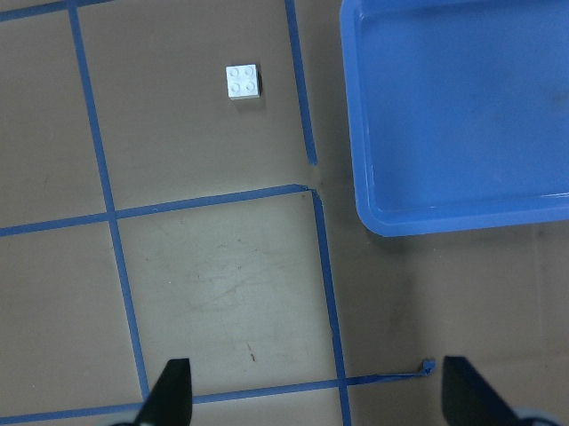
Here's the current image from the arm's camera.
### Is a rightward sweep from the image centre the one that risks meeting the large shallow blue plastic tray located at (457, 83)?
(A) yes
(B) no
(A) yes

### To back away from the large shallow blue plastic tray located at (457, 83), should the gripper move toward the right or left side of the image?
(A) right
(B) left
(B) left

